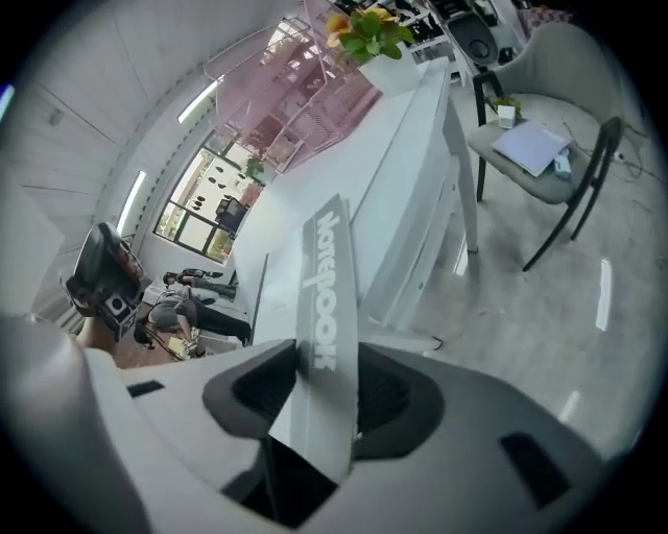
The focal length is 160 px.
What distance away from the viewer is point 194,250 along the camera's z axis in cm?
356.5

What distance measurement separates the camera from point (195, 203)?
130.19 inches

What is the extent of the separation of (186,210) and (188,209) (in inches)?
2.45

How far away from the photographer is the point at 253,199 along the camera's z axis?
318.1 cm

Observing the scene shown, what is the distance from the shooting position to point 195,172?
305.0 centimetres

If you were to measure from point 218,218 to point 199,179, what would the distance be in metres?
2.001

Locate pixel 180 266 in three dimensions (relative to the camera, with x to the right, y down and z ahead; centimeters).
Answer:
(-389.8, -2.4, 330.7)

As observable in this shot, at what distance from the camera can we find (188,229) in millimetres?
3351

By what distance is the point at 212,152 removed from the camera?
310.8 cm

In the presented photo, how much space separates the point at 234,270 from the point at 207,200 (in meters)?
2.081

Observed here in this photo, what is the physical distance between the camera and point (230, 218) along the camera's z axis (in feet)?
8.668

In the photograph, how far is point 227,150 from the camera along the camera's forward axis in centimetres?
330.3

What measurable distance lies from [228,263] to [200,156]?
303.1cm

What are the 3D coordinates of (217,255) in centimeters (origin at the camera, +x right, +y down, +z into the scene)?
(-309.5, -35.3, 396.8)

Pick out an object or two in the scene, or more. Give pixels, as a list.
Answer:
- tabletop [355,189]
- notebook [325,272]
- organizer [304,105]
